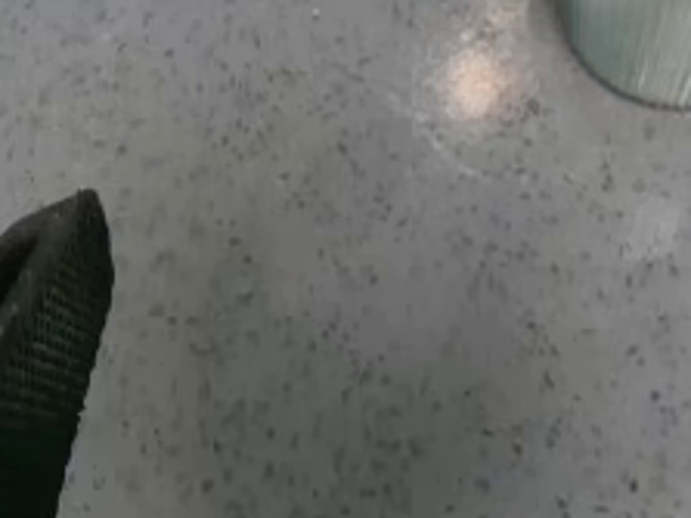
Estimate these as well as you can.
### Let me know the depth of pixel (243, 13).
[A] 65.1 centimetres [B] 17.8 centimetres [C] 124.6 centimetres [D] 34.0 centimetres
[D]

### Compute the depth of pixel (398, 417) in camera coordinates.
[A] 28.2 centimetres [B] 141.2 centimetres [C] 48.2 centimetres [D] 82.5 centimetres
[A]

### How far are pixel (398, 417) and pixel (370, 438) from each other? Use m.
0.010 metres

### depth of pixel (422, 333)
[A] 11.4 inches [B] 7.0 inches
[A]

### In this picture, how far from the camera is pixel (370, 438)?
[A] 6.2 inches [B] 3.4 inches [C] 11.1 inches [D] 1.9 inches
[C]

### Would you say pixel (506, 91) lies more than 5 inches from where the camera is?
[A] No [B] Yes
[B]

